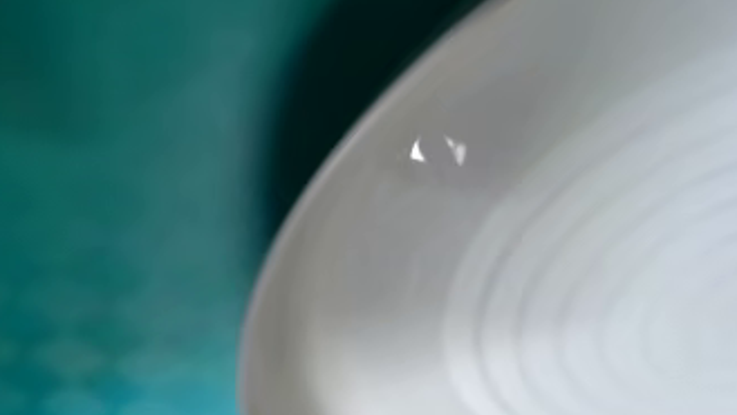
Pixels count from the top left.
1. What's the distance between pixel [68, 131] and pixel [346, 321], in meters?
~0.058 m.
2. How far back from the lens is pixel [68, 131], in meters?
~0.106 m.
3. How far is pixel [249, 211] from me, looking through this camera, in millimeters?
~119 mm.
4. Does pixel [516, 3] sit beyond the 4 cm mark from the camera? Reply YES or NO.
YES.
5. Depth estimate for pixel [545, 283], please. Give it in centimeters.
~13.1 cm.
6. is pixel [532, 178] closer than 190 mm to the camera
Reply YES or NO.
YES.
